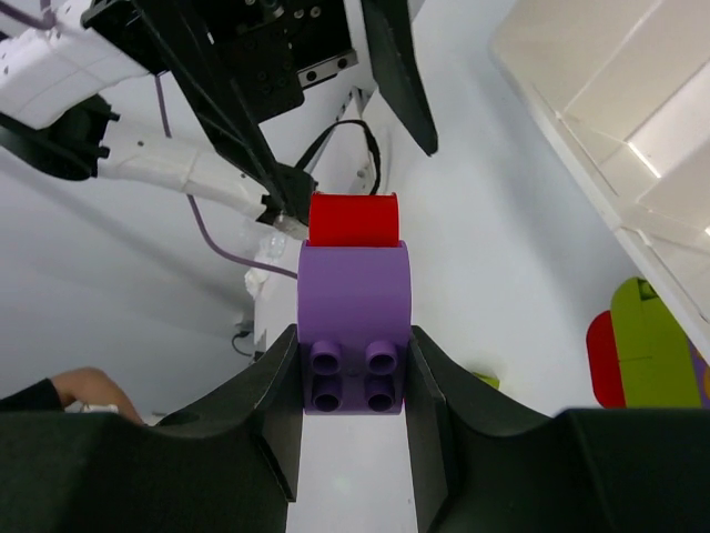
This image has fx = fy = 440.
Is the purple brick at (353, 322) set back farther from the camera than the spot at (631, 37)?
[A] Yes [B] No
[B] No
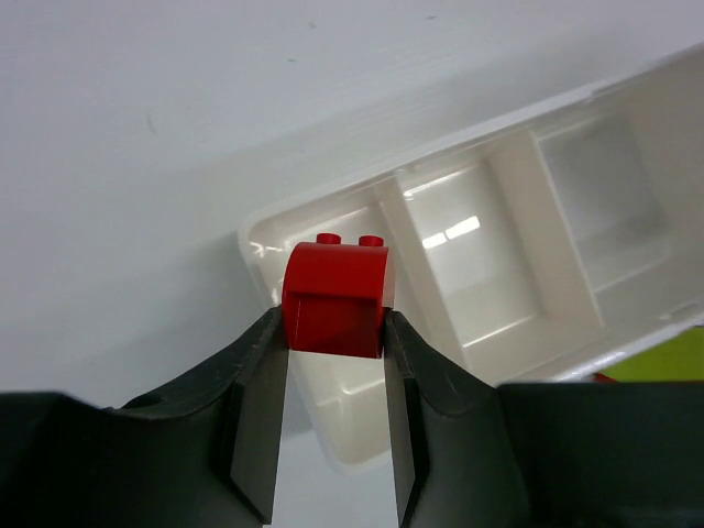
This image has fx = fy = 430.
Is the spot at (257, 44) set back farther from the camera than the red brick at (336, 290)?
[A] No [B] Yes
[B] Yes
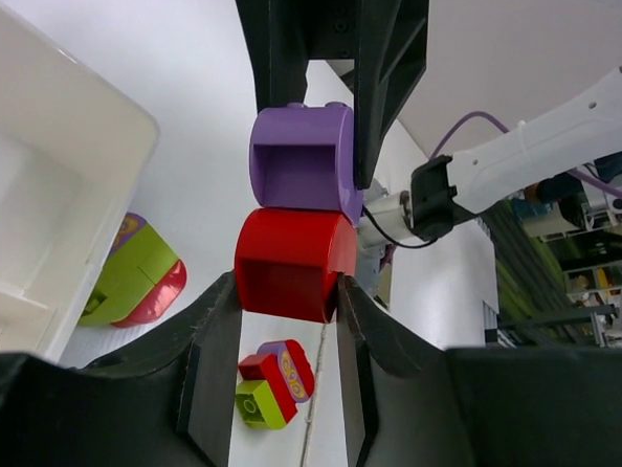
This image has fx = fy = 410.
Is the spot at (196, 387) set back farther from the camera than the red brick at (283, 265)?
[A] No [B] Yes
[A] No
